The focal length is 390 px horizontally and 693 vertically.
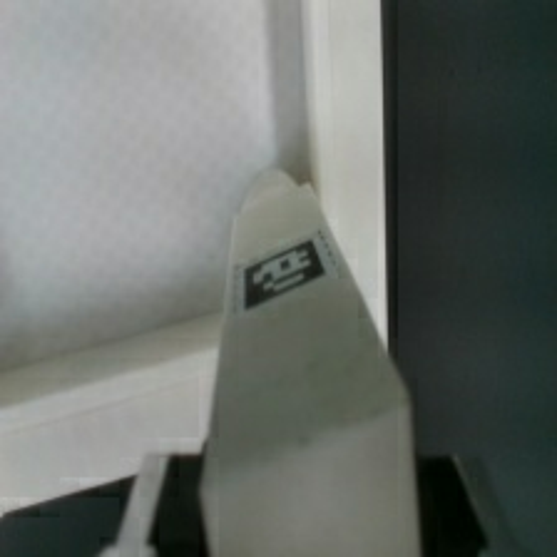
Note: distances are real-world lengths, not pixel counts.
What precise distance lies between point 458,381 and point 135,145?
179mm

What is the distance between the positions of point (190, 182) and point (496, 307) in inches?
6.40

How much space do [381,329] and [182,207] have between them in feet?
0.32

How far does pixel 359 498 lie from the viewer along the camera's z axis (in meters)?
0.07

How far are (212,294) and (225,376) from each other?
11.1cm

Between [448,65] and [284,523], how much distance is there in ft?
0.53

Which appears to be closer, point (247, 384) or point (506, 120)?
point (247, 384)

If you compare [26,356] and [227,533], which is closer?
[227,533]

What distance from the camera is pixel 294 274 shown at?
0.10 metres

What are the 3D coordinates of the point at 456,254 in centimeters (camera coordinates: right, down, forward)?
(8.9, -0.5, 20.3)

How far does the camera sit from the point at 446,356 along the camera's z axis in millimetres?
212

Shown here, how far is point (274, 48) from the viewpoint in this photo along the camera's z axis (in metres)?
0.17

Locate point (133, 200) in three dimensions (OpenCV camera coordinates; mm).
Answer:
(-68, -19, 178)

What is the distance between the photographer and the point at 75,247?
0.18 metres

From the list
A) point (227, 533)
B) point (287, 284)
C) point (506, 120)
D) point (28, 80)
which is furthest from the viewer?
point (506, 120)

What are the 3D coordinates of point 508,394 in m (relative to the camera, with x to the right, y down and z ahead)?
(0.126, 0.038, 0.221)

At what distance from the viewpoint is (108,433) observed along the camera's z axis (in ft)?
0.56

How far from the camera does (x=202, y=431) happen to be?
0.571 feet

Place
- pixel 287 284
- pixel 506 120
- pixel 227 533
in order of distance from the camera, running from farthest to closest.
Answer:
1. pixel 506 120
2. pixel 287 284
3. pixel 227 533

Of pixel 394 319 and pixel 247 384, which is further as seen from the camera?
pixel 394 319

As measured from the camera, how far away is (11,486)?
16.8 cm

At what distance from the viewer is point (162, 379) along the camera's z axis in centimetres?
16.9

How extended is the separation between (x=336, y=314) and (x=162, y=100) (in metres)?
0.12
